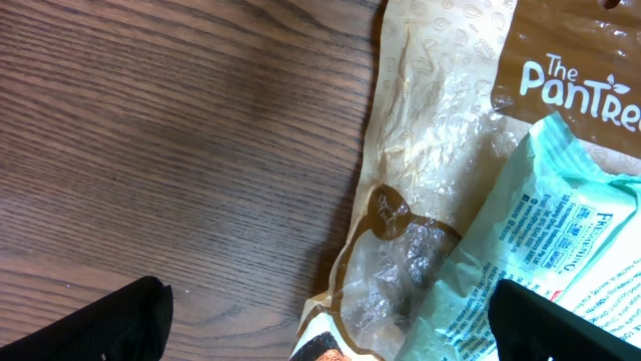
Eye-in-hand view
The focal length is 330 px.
The point at column 246, row 227 — depth?

165 millimeters

Can you tell how far the point at column 243, row 24 is from the camera?

133 millimeters

How far would I have to move to get from the point at column 186, row 106 to the point at column 26, row 51 in a straight line?

72 millimeters

Hey, which is nearer the camera, the point at column 186, row 106 or the point at column 488, row 91?

the point at column 488, row 91

I'd like to know which is nearer the camera: the point at column 103, row 321 or the point at column 26, row 51.

the point at column 103, row 321

